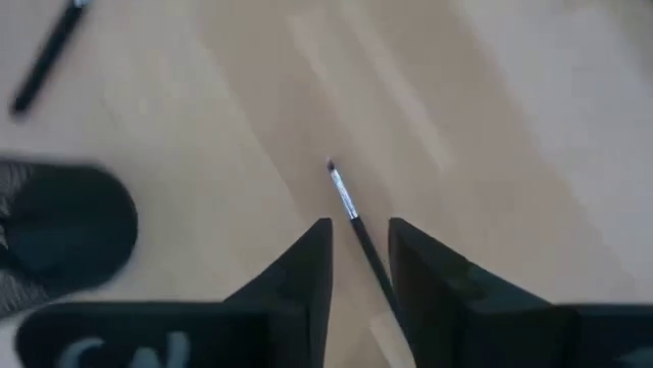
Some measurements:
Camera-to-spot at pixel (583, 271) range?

about 19 cm

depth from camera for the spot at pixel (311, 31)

about 20 cm

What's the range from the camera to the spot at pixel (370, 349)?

about 19 cm

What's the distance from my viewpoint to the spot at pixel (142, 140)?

about 20 cm

